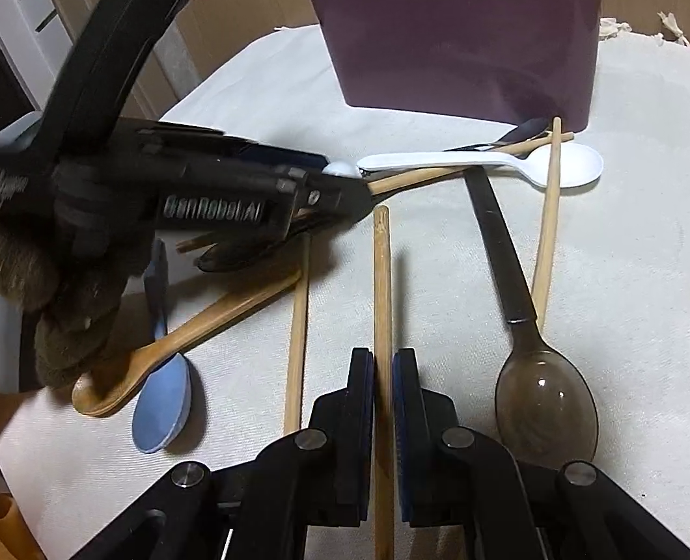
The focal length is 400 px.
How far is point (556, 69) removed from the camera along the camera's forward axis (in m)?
0.175

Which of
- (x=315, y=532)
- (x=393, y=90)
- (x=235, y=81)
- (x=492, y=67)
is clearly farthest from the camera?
(x=235, y=81)

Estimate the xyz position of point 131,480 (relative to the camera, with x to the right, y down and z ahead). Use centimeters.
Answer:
(-10.2, 9.5, 15.1)

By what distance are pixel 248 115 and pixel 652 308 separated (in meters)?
0.322

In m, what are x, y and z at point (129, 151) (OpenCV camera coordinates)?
(-0.076, -0.043, 0.120)

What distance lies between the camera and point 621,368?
4.87 inches

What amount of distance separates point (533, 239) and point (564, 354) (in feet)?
0.192

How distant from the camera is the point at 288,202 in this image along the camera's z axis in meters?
0.135

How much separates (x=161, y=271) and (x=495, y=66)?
232 millimetres

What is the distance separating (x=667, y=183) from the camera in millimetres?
162

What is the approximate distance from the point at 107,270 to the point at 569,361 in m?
0.188

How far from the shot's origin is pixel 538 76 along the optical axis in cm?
18.4

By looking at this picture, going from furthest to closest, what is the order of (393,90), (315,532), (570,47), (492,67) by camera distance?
(393,90) → (492,67) → (570,47) → (315,532)

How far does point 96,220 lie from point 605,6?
0.408m

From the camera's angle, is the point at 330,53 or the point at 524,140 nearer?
the point at 524,140

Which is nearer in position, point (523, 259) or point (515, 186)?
point (523, 259)

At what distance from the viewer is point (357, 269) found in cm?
18.7

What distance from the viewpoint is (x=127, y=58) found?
0.099m

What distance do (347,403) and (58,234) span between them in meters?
0.118

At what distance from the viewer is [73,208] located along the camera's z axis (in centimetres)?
10.4

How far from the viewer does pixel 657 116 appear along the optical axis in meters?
0.191

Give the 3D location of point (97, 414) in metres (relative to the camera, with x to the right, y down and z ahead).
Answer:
(-0.133, 0.073, 0.176)

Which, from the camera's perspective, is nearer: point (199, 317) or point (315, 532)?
point (315, 532)
